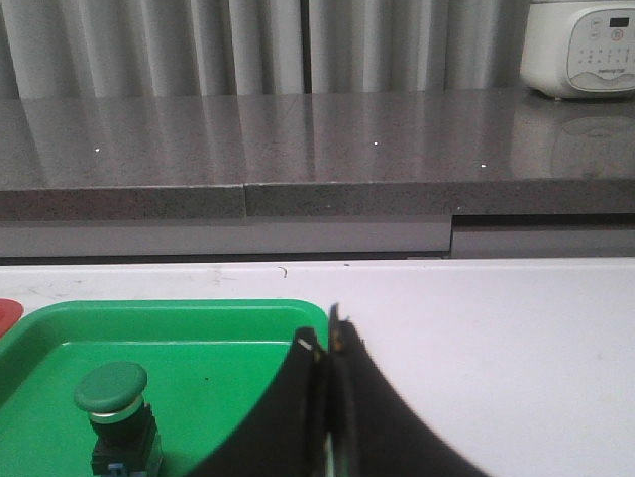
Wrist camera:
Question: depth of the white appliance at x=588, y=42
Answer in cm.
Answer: 82.1 centimetres

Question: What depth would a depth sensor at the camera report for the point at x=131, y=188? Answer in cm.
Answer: 53.1 centimetres

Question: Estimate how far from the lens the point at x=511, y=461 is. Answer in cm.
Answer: 31.4 centimetres

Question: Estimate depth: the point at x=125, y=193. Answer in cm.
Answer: 53.3 centimetres

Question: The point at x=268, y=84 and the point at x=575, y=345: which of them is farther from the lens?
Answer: The point at x=268, y=84

